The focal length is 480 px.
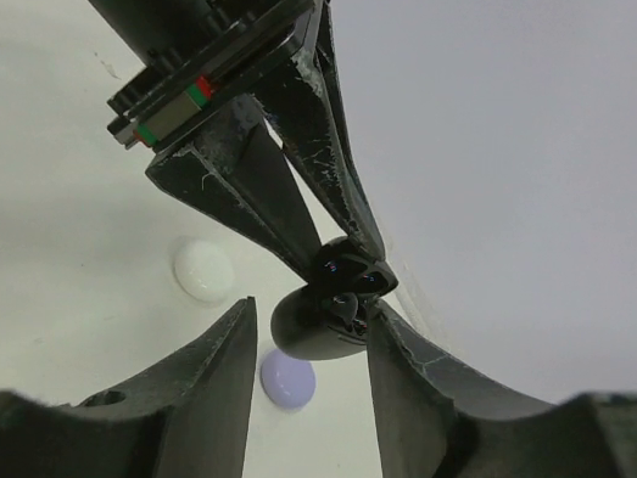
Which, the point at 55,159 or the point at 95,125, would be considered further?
the point at 95,125

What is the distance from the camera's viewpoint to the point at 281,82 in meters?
0.14

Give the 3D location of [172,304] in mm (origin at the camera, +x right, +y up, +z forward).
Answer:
(-105, -47, 338)

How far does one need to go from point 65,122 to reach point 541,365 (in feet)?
1.72

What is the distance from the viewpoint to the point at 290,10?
0.13 m

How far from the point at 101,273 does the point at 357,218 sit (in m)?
0.21

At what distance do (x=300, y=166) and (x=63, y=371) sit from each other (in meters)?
0.20

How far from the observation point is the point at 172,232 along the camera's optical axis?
1.222ft

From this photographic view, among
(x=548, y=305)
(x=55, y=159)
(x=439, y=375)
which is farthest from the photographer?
(x=548, y=305)

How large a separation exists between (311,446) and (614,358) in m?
0.34

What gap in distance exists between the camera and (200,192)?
0.534 ft

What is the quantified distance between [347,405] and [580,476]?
1.350 feet

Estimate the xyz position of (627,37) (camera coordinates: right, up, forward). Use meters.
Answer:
(0.284, 0.186, 0.438)

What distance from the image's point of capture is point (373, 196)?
600 millimetres

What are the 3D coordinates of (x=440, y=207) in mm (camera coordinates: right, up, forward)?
(142, 37, 558)

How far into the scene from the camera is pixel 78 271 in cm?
29.7

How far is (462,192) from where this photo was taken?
542mm

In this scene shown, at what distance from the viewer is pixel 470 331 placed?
1.845 feet

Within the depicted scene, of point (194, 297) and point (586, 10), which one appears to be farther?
point (586, 10)

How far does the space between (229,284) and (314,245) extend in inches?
8.63

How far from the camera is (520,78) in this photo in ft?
1.61

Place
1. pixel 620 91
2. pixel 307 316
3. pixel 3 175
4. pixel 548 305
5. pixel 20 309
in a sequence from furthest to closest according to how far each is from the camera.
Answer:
pixel 548 305
pixel 620 91
pixel 3 175
pixel 20 309
pixel 307 316

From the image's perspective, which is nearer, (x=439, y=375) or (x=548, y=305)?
(x=439, y=375)
